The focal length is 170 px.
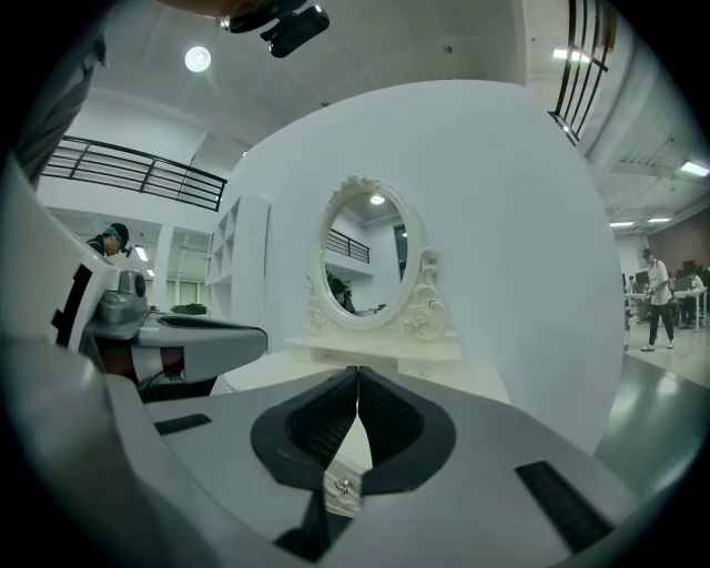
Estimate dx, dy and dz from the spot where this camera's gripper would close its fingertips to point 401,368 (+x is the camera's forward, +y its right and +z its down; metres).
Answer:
(0.364, 0.141, 0.201)

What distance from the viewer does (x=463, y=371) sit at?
46.5 centimetres

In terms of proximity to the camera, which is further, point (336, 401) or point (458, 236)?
point (458, 236)

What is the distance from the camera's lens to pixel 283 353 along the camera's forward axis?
0.835 m

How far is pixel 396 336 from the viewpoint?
0.600 m

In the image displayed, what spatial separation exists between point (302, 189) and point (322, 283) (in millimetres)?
698

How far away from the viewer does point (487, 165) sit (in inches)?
18.04

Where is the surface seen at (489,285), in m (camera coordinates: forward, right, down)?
(0.461, 0.431, 0.000)

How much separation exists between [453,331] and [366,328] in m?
0.325

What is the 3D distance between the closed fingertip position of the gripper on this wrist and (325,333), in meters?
0.717

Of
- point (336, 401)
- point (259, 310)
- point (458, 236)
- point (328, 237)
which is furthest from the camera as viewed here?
point (259, 310)

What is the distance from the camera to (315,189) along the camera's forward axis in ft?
3.068

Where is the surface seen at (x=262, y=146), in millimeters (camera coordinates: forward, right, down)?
(1662, -1256, -1842)

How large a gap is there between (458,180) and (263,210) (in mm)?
1364

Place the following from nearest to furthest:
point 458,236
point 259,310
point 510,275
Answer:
point 510,275
point 458,236
point 259,310

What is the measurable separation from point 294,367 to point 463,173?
103.1 centimetres

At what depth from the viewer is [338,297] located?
806 mm

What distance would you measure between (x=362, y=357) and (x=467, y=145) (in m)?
0.961

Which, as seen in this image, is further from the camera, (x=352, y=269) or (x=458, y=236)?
(x=352, y=269)

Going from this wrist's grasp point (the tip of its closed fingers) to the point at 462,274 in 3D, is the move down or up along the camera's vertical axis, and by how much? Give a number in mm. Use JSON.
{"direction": "up", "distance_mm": 91}

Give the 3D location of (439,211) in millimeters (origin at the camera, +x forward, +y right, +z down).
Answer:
(559, 310, -279)

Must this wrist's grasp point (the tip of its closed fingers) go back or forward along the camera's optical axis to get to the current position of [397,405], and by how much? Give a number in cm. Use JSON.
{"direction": "back", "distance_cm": 3.8}

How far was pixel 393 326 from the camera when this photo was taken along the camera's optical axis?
61.1cm

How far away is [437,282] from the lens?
553 millimetres

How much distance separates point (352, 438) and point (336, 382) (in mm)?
281

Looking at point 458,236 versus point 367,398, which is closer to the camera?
point 367,398

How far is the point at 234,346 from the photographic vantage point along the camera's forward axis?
0.322 feet
